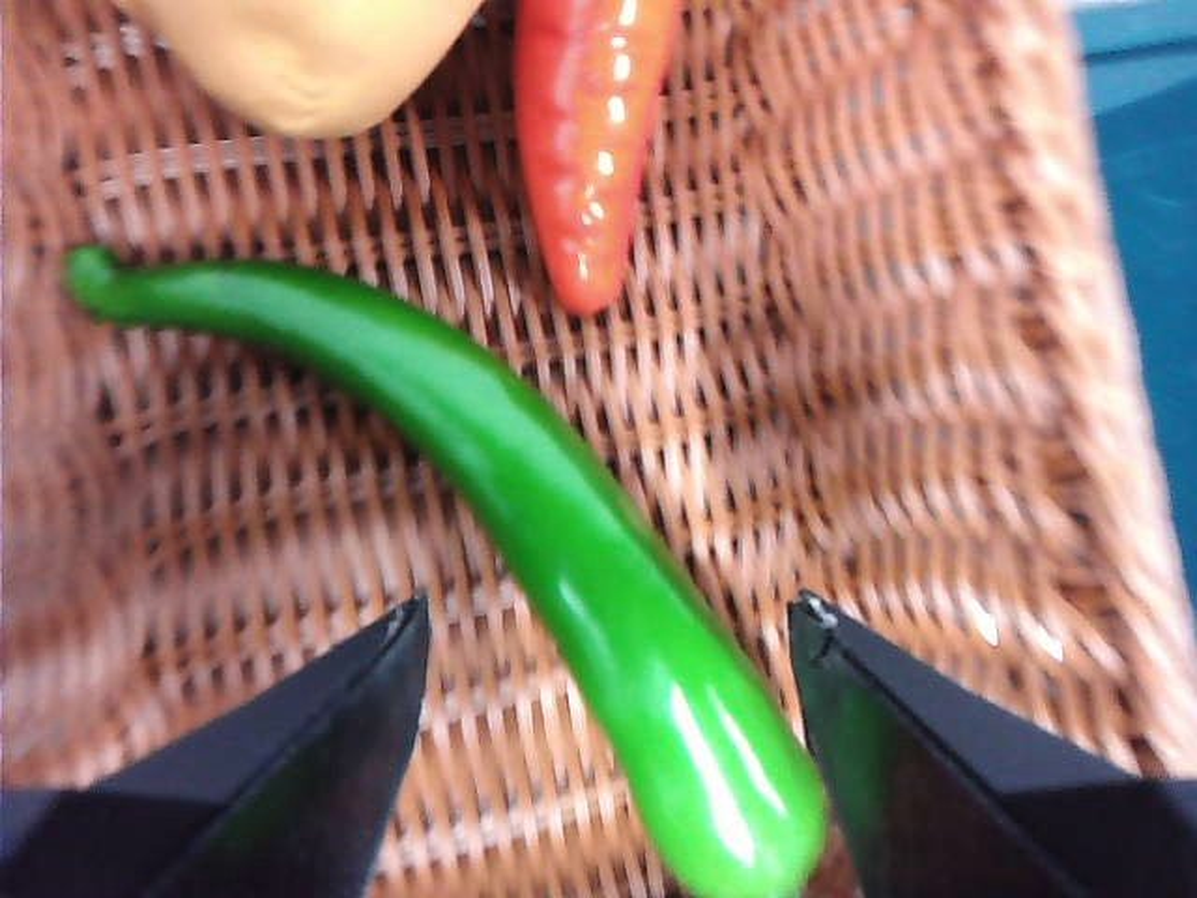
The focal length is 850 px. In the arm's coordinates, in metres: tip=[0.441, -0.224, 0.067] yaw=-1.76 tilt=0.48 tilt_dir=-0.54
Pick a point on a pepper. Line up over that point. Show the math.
Pepper: at (545, 543)
Where the gripper would land: (604, 616)
Gap right in the image ≈ -0.009 m
Gap up in the image ≈ 0.011 m
Image right, in the arm's axes = (cos(yaw), sin(yaw)) = (cos(-1.76), sin(-1.76)) = (-0.188, -0.982)
Image up, in the arm's axes = (-sin(yaw), cos(yaw)) = (0.982, -0.188)
Move = gap right × image right + gap up × image up = -0.009 × (-0.188, -0.982) + 0.011 × (0.982, -0.188) = (0.012, 0.007) m
New position = tip + move = (0.441, -0.224) + (0.012, 0.007) = (0.453, -0.217) m
Distance to move = √(0.012² + 0.007²) = 0.014 m
Lined up already (within 0.02 m)? 0.014 < 0.02, so yes
